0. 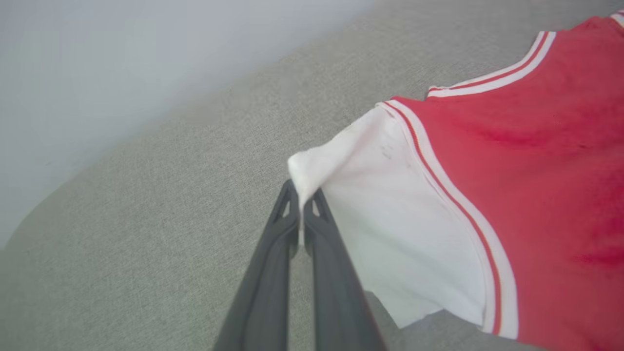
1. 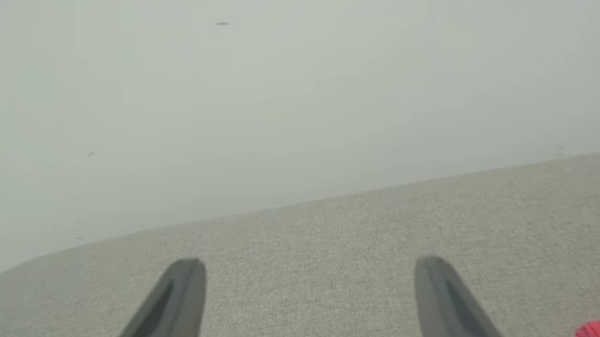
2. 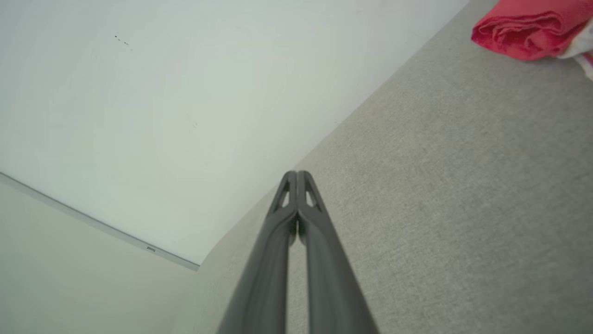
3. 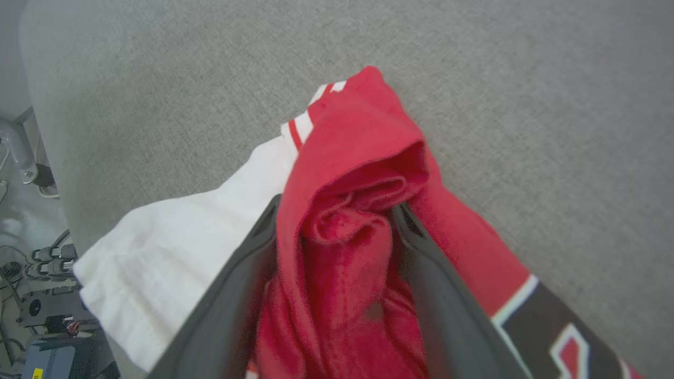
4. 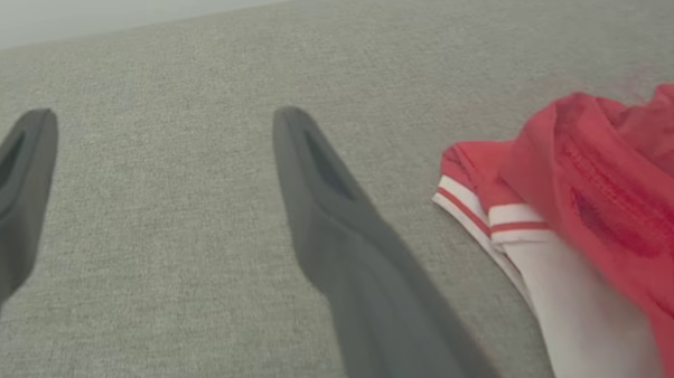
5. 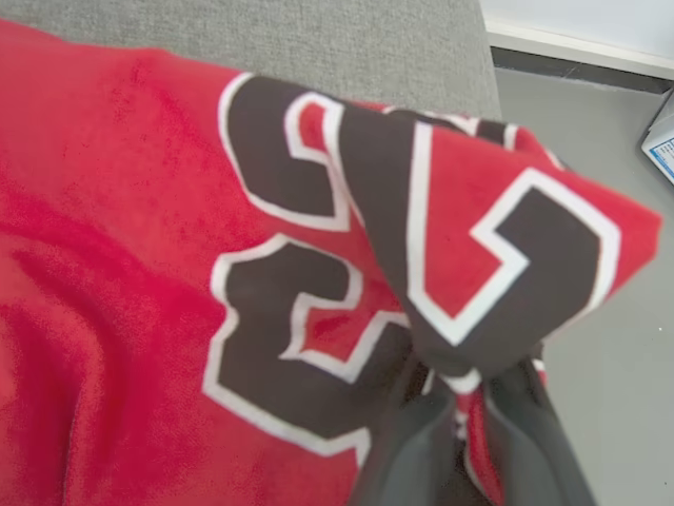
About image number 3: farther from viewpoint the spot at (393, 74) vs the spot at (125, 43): spot at (125, 43)
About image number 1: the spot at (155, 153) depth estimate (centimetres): 69
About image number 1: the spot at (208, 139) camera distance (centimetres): 68
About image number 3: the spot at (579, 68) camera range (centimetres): 13
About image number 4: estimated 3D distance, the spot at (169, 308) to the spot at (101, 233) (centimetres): 6
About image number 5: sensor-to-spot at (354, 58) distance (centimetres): 21
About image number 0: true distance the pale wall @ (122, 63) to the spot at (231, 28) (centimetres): 17
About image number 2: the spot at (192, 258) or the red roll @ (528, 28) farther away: spot at (192, 258)
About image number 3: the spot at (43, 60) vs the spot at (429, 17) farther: spot at (43, 60)
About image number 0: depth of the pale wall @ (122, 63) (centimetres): 34
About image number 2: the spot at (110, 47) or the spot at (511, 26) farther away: spot at (110, 47)
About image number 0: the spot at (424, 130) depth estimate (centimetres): 18
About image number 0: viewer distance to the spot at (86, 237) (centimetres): 24
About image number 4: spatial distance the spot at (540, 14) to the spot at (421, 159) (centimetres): 19
